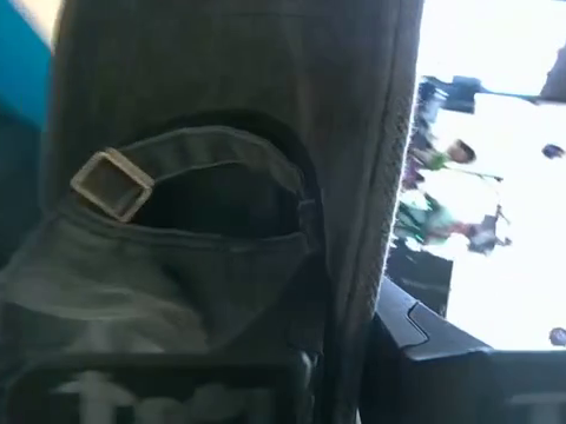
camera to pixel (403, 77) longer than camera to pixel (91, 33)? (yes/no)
no
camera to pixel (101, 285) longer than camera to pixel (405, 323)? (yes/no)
yes
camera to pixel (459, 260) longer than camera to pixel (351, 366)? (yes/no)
yes
